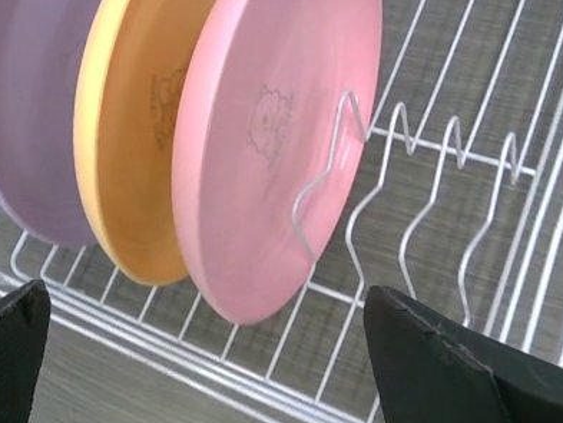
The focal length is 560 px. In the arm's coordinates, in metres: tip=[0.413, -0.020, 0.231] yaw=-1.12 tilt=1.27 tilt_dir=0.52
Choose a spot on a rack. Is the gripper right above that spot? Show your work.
Rack: pixel (520, 16)
Spot straight below the gripper: (288, 389)
Gap right in the picture ≈ 0.172 m
Gap up in the picture ≈ 0.240 m
Picture right, in the arm's axes = (cos(yaw), sin(yaw)) = (cos(-1.12), sin(-1.12)) = (0.436, -0.900)
Picture up, in the arm's axes = (-sin(yaw), cos(yaw)) = (0.900, 0.436)
Move = gap right × picture right + gap up × picture up = 0.172 × (0.436, -0.900) + 0.240 × (0.900, 0.436) = (0.291, -0.050) m
New position = tip + move = (0.413, -0.020) + (0.291, -0.050) = (0.704, -0.070) m
Length of the move = √(0.291² + (-0.050)²) = 0.295 m
Lined up (within 0.02 m)? 0.295 ≥ 0.02, so no
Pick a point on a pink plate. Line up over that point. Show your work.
Pink plate: pixel (291, 33)
Spot straight below the gripper: (288, 389)
Gap right in the picture ≈ 0.020 m
Gap up in the picture ≈ 0.155 m
Picture right, in the arm's axes = (cos(yaw), sin(yaw)) = (cos(-1.12), sin(-1.12)) = (0.436, -0.900)
Picture up, in the arm's axes = (-sin(yaw), cos(yaw)) = (0.900, 0.436)
Move = gap right × picture right + gap up × picture up = 0.020 × (0.436, -0.900) + 0.155 × (0.900, 0.436) = (0.148, 0.050) m
New position = tip + move = (0.413, -0.020) + (0.148, 0.050) = (0.561, 0.030) m
Length of the move = √(0.148² + 0.050²) = 0.156 m
Lined up before the move (within 0.02 m)? 0.156 ≥ 0.02, so no
